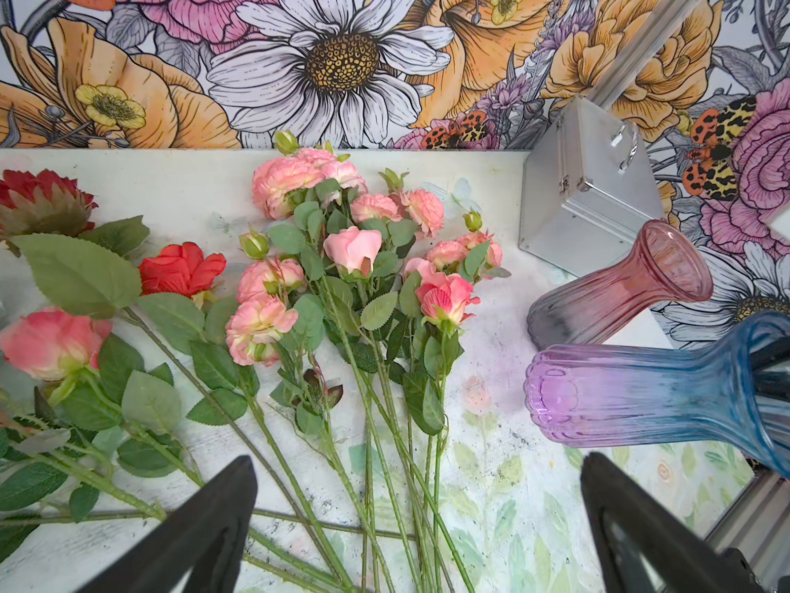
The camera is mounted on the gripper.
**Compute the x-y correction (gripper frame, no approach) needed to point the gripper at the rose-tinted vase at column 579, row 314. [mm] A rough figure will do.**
Right: 214 millimeters, down: 148 millimeters

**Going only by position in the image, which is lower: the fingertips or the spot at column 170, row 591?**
The spot at column 170, row 591

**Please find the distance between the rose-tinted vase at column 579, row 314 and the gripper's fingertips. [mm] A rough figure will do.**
418 millimeters

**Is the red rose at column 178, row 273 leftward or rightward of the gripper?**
Left

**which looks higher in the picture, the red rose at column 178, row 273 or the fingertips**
The red rose at column 178, row 273

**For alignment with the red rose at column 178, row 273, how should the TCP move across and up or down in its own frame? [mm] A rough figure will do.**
Left: 244 millimeters, down: 50 millimeters

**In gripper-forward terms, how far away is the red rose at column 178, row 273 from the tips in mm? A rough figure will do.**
240 millimeters

